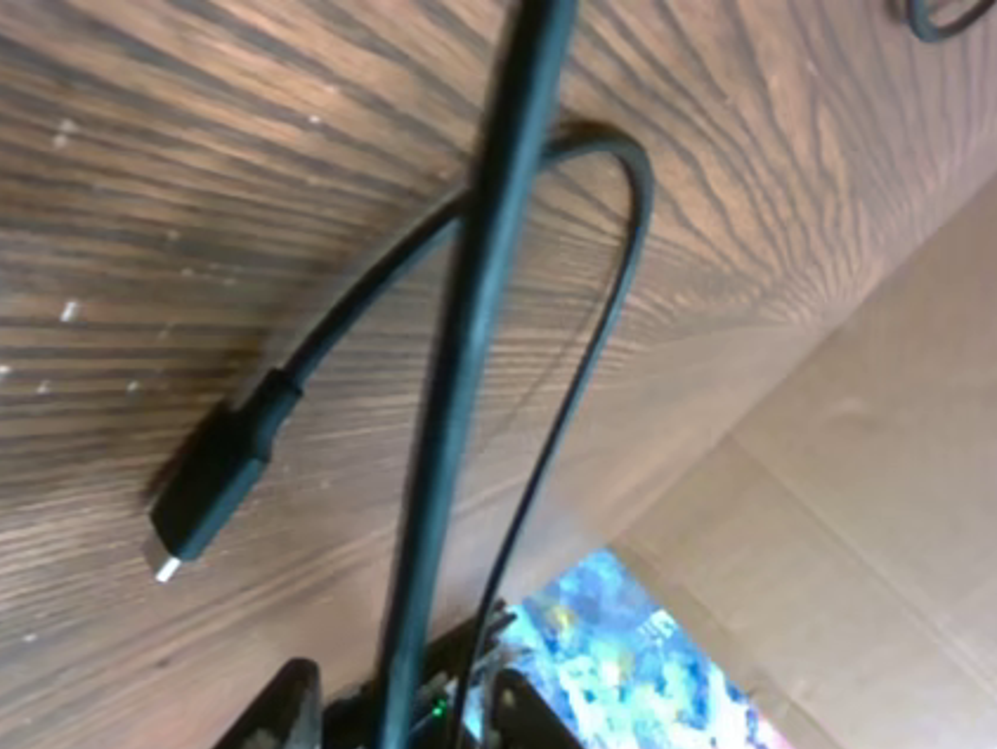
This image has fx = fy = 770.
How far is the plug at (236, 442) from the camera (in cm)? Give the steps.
Physical size: about 3.6 cm
Endpoints: (166, 549), (282, 374)
Size in the image = sqrt((282 - 166)^2 + (549 - 374)^2) = 210 px
Distance from the camera = focal length * physical size / size in the image = 770 * 3.6 / 210 = 13.2 cm
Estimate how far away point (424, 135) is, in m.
0.107
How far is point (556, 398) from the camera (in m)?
0.260
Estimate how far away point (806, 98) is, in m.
0.202
